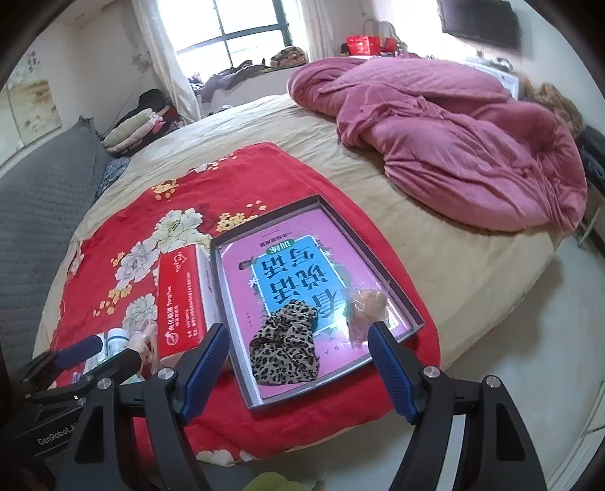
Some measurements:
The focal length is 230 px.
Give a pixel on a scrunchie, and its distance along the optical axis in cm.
<286, 346>, 26.6 cm
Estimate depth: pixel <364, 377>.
24.3 cm.
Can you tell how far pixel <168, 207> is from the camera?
57.8 cm.
